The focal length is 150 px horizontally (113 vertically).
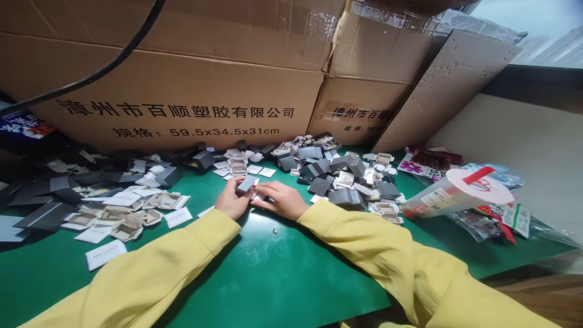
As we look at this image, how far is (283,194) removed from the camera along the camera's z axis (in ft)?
0.966

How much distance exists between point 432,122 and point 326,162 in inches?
20.98

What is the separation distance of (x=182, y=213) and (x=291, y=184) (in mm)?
258

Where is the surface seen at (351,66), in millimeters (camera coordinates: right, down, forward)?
(146, -316, 354)

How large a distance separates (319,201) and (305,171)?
13.3cm

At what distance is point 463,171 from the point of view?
28.2 centimetres

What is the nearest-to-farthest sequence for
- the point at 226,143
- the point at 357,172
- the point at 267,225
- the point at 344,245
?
1. the point at 344,245
2. the point at 267,225
3. the point at 357,172
4. the point at 226,143

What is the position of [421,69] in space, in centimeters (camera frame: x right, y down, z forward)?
(35.6, -34.5, 39.8)

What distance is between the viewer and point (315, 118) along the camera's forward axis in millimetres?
480

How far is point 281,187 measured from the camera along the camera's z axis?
1.024 ft

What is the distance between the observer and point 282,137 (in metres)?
0.477

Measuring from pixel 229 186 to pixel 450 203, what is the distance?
0.426 m

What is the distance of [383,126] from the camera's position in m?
0.559

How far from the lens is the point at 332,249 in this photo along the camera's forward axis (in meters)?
0.286

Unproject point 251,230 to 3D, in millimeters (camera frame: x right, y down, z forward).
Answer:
(-80, 179, 298)

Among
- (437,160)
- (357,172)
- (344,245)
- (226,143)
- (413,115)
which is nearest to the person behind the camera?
(344,245)

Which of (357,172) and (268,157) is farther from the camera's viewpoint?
(268,157)

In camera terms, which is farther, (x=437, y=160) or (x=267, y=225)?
(x=437, y=160)

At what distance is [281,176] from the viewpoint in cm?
43.1

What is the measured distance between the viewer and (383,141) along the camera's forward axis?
56.2 cm

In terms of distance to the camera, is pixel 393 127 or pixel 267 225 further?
pixel 393 127

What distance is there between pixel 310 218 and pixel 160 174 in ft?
1.179

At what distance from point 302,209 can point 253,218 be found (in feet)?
0.369
